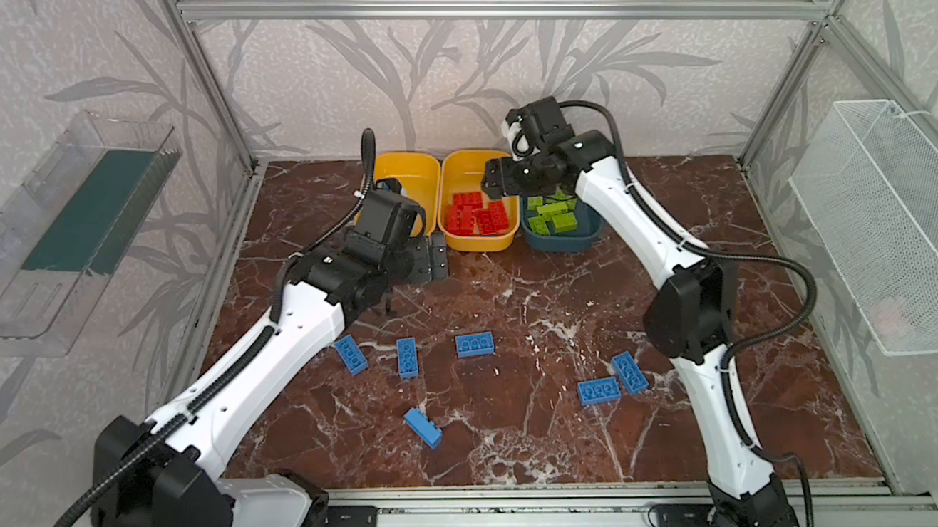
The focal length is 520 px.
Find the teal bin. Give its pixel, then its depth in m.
(576, 241), 1.077 m
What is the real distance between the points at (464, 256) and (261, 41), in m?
0.58
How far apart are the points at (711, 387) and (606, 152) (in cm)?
31.7
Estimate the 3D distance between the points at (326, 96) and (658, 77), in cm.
71.5
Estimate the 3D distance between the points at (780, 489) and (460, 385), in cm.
47.5
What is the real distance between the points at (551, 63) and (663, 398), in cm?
66.8
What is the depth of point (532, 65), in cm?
108.6
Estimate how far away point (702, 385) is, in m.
0.63
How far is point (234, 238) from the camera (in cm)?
111.7
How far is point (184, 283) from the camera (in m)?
1.03
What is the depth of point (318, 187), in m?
1.19
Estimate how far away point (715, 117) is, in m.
1.19
